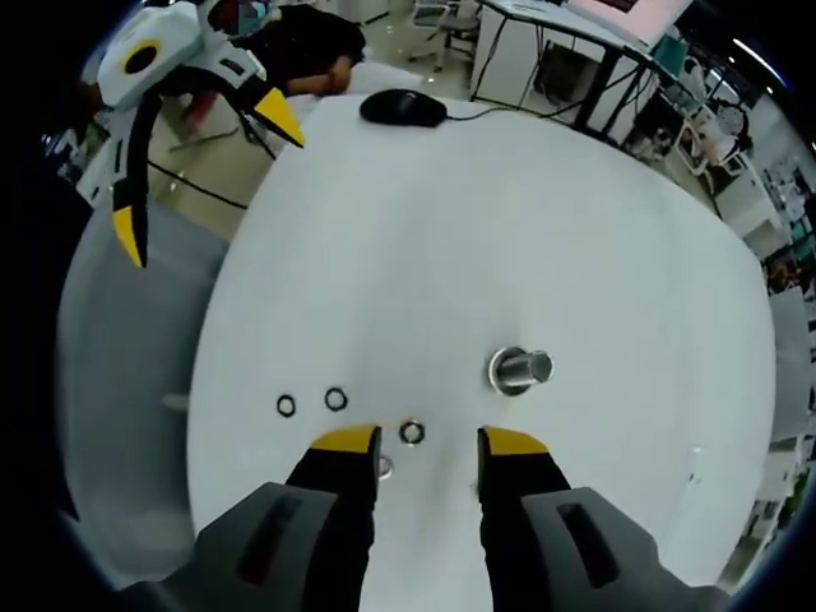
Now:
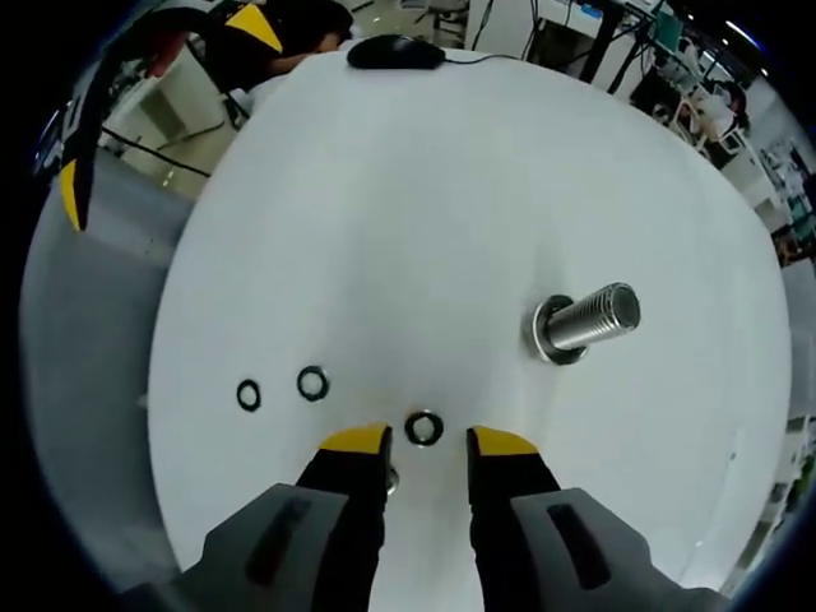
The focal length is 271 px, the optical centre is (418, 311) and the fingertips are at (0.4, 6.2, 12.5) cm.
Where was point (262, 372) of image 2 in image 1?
[296, 389]
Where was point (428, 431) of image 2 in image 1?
[414, 435]
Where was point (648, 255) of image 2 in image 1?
[606, 307]
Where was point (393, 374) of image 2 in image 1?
[393, 394]
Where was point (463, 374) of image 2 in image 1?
[440, 398]
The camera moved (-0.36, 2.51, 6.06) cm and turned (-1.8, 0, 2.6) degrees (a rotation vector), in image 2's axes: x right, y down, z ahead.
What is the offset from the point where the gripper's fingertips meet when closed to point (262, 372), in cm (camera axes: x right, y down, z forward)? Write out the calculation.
In image 1: (296, 389)
Lens distortion: too large to triangulate
Depth ≈ 13.1 cm
Right of the camera ≈ -8.7 cm
Down from the camera ≈ 3.4 cm
Offset = (right, down, depth) - fingertips = (-8.7, 3.4, 13.1) - (0.4, 6.2, 12.5) = (-9.1, -2.8, 0.6) cm
Between the fingers? no
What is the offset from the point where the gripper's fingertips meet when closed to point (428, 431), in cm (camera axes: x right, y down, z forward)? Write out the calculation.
In image 1: (414, 435)
Lens distortion: small
With the camera's turn undone = (414, 435) rotated by (1.8, 0, -2.6) degrees = (419, 425)
Shift in x = 419 - 428 = -9 px, too small to triangulate
Depth ≈ 12.5 cm
Right of the camera ≈ 0.5 cm
Down from the camera ≈ 5.9 cm
Offset = (right, down, depth) - fingertips = (0.5, 5.9, 12.5) - (0.4, 6.2, 12.5) = (0.1, -0.3, 0.0) cm
Between the fingers? yes
